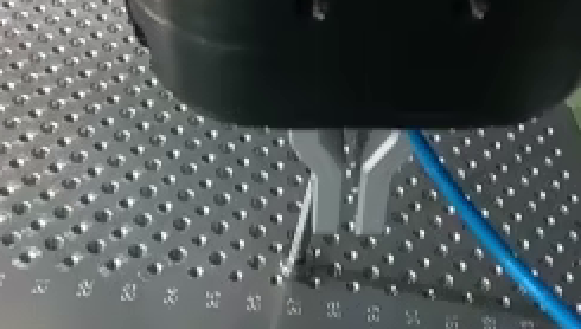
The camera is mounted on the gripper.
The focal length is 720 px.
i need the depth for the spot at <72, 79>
about 44.0 centimeters
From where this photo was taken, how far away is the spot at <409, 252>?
about 38.7 centimeters
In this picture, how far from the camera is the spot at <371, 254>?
about 38.1 centimeters
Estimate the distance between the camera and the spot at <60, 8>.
about 48.7 centimeters
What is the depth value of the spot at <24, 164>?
about 38.7 centimeters
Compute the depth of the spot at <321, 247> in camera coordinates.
about 37.8 centimeters
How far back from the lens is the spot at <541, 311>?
about 37.1 centimeters
